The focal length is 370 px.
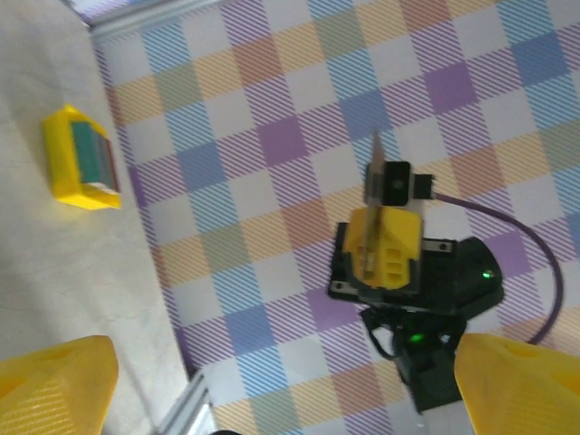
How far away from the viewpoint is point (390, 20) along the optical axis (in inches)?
29.21

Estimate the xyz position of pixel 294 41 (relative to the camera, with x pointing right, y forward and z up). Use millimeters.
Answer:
(8, 752, 364)

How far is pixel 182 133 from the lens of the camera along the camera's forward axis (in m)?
0.76

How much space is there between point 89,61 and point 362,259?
0.66 meters

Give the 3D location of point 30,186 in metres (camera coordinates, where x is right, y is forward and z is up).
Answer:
(-0.298, 0.409, 0.035)

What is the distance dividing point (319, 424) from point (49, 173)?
2.182ft

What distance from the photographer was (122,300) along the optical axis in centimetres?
53.0

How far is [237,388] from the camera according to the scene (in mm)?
745

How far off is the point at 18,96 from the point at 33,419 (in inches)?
19.81

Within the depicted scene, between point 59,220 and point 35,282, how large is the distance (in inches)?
3.68

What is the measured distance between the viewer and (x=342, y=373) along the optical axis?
742 millimetres

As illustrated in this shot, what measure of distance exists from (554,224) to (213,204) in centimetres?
67.8

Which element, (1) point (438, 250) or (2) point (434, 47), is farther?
(2) point (434, 47)

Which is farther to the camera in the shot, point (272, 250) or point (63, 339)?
point (272, 250)

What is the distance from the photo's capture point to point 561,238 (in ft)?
2.36

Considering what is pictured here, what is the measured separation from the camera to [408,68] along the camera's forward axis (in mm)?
739

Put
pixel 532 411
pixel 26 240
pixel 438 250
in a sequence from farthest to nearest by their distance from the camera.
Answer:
pixel 26 240 → pixel 438 250 → pixel 532 411

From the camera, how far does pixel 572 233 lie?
71.7 centimetres

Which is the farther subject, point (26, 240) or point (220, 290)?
point (220, 290)

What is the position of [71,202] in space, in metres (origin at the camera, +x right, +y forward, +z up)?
(-0.284, 0.466, 0.019)

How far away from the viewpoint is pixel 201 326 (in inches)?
29.53

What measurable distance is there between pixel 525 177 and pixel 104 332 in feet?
2.57

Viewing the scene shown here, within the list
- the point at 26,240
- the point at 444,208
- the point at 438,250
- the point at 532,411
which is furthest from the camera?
the point at 444,208
